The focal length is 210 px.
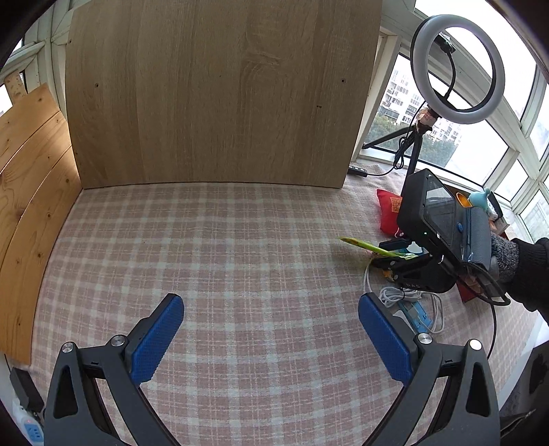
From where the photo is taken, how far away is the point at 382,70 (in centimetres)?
29.5

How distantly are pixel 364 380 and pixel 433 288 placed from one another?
0.458 ft

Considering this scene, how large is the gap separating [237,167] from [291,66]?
0.638 ft

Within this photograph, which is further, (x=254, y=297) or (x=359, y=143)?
(x=359, y=143)

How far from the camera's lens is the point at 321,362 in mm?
210

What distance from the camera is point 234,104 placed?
275mm

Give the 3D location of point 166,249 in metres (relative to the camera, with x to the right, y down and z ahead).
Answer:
(-0.148, 0.025, 0.270)

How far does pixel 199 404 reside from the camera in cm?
16.1

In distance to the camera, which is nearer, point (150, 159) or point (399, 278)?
point (399, 278)

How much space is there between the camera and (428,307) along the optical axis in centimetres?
26.5

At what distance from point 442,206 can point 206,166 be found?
0.35 metres

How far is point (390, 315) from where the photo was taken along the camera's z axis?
0.262ft

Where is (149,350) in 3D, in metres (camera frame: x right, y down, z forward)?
(-0.050, 0.049, 0.066)

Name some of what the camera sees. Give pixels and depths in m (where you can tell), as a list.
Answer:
- tube (369, 245): 0.288 m
- pink checked cloth (223, 247): 0.287 m
- wooden board (220, 93): 0.259 m
- tripod (458, 69)

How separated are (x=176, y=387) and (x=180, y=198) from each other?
28.3 cm

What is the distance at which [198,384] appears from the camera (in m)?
0.18

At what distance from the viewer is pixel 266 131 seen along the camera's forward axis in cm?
31.1

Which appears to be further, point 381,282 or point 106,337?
point 381,282
